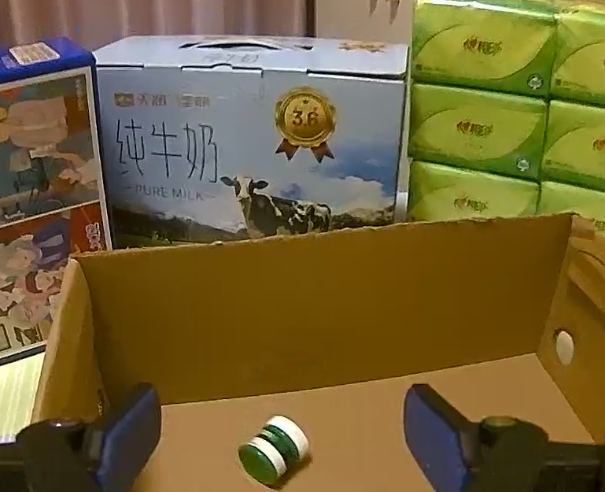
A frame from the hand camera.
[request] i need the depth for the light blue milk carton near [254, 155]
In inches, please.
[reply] 18 in.
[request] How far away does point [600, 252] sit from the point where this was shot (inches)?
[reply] 14 in.
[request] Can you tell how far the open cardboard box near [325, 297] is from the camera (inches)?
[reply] 15 in.
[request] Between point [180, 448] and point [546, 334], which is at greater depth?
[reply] Point [546, 334].
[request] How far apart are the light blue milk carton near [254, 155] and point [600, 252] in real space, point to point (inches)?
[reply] 10 in.
